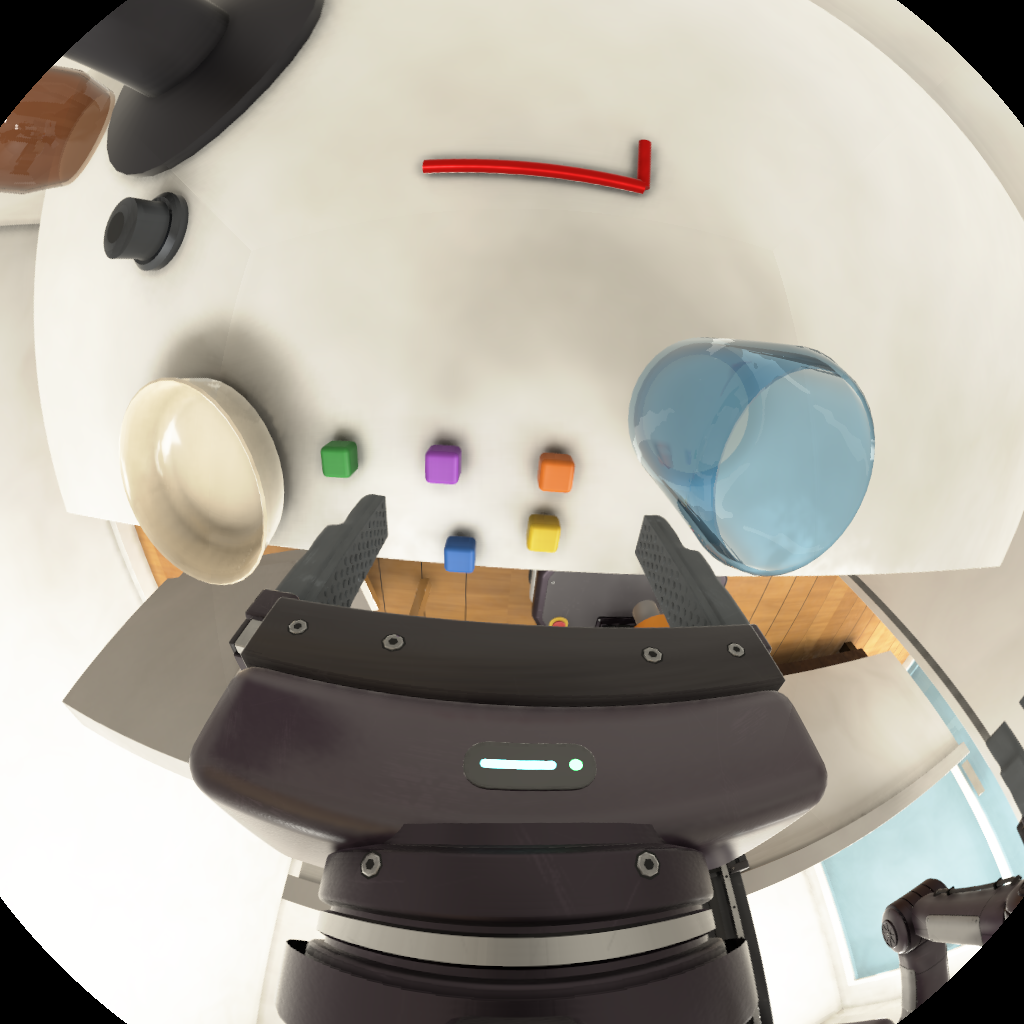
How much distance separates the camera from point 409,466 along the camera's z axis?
211 millimetres

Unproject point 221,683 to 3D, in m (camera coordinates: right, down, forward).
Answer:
(-0.332, 0.196, 0.323)

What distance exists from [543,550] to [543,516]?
1.9cm

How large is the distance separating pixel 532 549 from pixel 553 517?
0.022m

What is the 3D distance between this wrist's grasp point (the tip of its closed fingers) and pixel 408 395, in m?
0.092

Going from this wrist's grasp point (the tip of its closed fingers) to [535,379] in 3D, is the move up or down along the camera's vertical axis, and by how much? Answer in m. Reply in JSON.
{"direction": "up", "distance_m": 0.074}

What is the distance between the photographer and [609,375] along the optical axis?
0.619 feet

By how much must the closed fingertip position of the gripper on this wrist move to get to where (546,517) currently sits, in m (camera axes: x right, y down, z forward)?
(0.019, -0.003, 0.056)

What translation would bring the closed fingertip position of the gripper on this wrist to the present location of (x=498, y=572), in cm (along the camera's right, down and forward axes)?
(-4.3, 18.1, 101.5)

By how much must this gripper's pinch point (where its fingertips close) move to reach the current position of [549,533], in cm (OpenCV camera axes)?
(2.0, 0.6, 4.9)

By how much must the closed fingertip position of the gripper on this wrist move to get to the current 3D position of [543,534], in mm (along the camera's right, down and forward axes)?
(16, 7, 49)

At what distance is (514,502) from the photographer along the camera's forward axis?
22.2 centimetres

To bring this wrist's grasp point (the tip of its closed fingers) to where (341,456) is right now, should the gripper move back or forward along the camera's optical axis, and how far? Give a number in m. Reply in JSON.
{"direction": "forward", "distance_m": 0.027}

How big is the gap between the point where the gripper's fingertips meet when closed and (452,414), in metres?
0.074

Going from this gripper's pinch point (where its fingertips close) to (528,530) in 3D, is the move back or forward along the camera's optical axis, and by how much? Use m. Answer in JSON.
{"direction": "forward", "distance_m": 0.052}

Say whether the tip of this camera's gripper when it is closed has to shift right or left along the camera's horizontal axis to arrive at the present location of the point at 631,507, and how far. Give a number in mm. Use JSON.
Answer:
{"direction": "right", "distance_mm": 70}

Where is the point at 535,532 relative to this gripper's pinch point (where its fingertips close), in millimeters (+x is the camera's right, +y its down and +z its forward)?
(12, 6, 48)

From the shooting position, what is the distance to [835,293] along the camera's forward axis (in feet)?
0.510

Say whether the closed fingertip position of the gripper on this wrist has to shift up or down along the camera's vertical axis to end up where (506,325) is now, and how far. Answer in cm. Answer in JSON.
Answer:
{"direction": "up", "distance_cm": 9.9}

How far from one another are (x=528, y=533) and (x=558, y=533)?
0.017 metres
